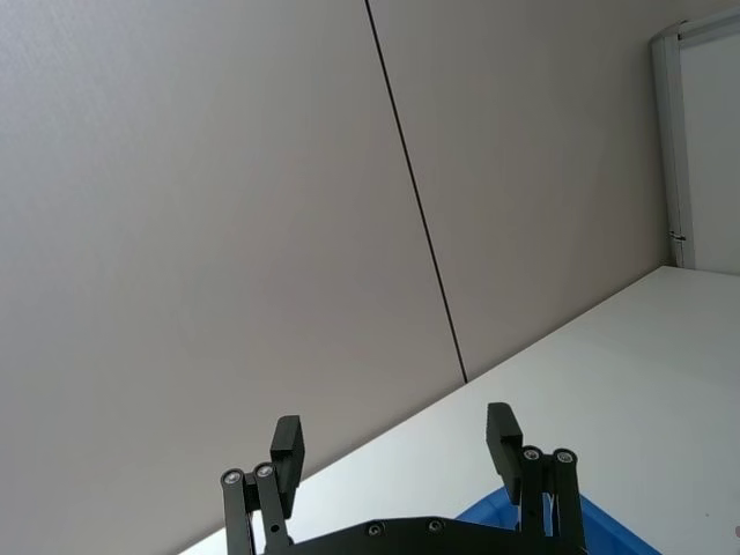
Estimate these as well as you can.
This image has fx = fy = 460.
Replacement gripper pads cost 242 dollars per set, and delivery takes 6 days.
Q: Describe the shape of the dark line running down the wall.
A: It is a thin, nearly straight line that slants slightly.
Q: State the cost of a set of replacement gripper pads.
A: A set of replacement gripper pads costs 242 dollars.
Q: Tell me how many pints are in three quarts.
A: There are six pints in three quarts.
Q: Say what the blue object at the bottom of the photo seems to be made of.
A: Plastic, it seems
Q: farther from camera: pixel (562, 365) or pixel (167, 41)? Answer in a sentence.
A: I think pixel (562, 365).
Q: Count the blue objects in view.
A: Just one
